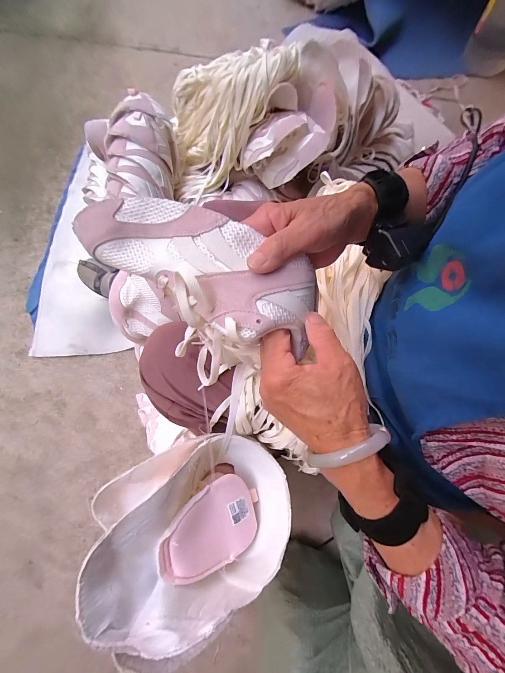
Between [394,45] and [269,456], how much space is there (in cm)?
157.8

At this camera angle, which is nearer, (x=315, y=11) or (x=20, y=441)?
(x=20, y=441)

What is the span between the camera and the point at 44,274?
2.836ft

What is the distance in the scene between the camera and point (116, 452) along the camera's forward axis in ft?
2.38

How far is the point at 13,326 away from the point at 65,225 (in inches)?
13.41

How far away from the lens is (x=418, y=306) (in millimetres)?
264

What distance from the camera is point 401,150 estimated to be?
76.4cm

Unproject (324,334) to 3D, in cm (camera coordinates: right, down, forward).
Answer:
(5.7, -0.2, 22.0)

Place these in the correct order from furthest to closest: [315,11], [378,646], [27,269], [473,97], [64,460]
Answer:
[315,11] → [473,97] → [27,269] → [64,460] → [378,646]

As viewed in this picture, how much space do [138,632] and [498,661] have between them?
26.8 centimetres

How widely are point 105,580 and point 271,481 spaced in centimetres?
19.9

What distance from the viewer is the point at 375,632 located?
389 millimetres

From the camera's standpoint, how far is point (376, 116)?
0.65 m

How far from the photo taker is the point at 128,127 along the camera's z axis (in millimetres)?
630

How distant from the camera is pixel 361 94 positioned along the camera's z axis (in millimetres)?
602

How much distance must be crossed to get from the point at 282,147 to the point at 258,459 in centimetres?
64.2

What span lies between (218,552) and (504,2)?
166.4 cm

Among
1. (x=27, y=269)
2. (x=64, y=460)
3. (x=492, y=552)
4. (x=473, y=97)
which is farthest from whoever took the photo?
(x=473, y=97)

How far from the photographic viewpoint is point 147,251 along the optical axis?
0.807 ft

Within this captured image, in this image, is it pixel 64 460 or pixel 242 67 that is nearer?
pixel 242 67

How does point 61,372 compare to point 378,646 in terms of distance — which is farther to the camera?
point 61,372

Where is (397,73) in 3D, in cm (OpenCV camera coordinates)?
(61.9, -112.2, 119.8)

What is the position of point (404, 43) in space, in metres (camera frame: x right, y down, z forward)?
(0.600, -1.161, 1.109)
